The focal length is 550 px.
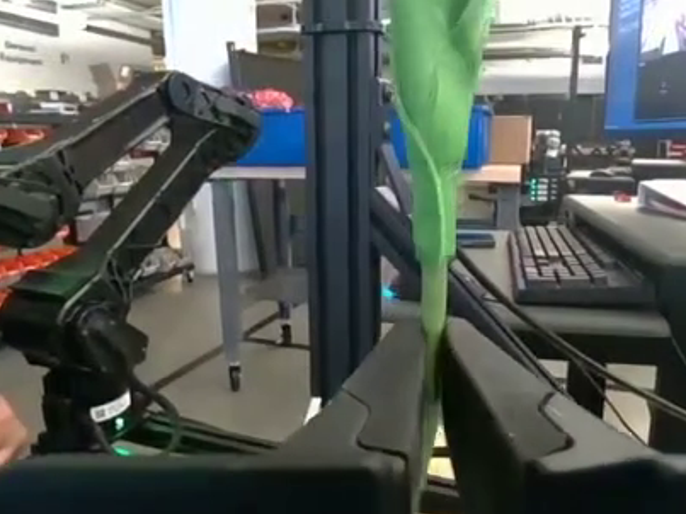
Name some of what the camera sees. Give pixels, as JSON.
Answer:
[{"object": "leaf", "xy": [438, 45]}]

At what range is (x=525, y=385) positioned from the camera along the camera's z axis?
0.07m

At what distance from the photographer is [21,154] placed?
0.39 m

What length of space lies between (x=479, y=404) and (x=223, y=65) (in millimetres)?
3992

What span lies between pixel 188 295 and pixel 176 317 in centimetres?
43.1

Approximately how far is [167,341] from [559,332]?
8.605 ft

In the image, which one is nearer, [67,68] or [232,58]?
[232,58]

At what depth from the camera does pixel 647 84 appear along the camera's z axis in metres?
0.95

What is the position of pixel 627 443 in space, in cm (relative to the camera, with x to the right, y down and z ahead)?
(3.2, 2.1, 6.0)

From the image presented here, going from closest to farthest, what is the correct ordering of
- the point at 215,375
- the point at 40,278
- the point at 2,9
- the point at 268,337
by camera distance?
the point at 40,278 → the point at 215,375 → the point at 268,337 → the point at 2,9

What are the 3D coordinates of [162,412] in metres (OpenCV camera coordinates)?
(-0.162, 0.141, 0.507)

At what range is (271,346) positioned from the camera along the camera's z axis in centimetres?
284.5

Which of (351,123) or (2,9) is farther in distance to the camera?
(2,9)

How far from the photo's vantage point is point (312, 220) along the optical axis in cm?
32.6

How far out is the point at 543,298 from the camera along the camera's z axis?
2.156ft

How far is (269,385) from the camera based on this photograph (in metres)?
2.41

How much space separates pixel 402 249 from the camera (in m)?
0.32

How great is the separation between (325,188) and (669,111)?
82.7 cm
